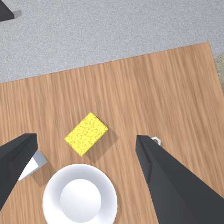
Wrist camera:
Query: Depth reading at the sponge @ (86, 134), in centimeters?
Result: Roughly 37.3 cm from the viewpoint.
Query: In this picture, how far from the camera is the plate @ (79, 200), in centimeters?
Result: It's about 39.6 cm away.
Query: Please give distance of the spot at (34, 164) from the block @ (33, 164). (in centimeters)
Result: Just about 0.2 cm.
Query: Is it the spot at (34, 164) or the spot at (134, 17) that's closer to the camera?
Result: That's the spot at (34, 164).
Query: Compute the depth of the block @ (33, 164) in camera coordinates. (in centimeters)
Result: Maybe 36.0 cm.
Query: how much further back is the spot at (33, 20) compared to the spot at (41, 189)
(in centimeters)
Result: Looks like 81.1 cm.
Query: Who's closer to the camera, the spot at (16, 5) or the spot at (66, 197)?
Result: That would be the spot at (66, 197).
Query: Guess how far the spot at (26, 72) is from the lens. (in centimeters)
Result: Around 117.7 cm.
